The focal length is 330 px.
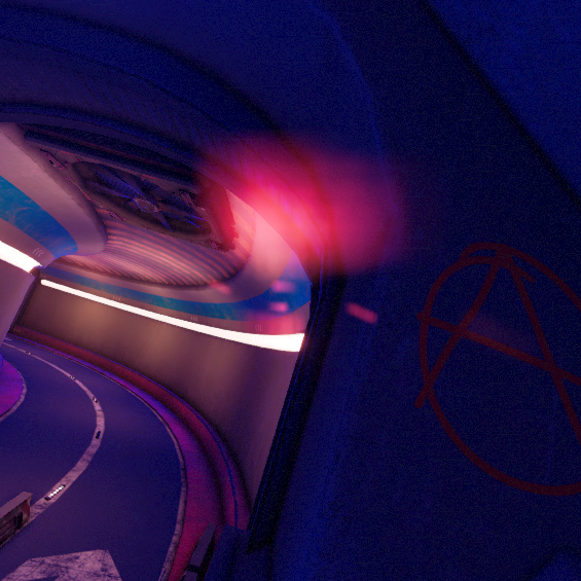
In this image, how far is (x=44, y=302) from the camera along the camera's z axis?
150ft

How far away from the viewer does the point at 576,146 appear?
9.10 feet

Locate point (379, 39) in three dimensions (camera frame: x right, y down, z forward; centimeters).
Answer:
(87, -245, 331)

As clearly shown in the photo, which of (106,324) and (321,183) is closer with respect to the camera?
(321,183)

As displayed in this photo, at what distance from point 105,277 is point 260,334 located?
30121 mm

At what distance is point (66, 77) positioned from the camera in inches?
291

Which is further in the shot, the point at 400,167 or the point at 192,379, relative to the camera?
the point at 192,379

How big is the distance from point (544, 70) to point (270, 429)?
13653 mm

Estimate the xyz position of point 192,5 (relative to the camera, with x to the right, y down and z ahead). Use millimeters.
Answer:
(-1494, -4330, 5078)

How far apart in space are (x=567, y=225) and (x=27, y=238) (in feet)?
67.4

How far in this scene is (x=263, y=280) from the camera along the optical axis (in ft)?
51.9

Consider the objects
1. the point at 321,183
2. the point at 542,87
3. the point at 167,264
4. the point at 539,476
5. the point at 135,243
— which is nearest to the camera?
the point at 539,476

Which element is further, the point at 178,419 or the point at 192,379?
the point at 192,379

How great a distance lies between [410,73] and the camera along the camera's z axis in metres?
3.22

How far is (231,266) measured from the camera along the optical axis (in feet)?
64.9

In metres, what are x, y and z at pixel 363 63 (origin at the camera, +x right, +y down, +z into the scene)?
(0.70, -2.18, 3.24)

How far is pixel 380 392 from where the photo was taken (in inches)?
100

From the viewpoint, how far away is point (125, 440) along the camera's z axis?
63.5 ft

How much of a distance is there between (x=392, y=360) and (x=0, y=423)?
851 inches

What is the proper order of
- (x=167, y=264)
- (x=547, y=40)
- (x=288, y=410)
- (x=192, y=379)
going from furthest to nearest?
(x=192, y=379) → (x=167, y=264) → (x=288, y=410) → (x=547, y=40)

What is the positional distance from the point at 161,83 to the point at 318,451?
22.2ft

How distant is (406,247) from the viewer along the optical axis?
282 centimetres

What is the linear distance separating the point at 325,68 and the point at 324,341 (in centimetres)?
361
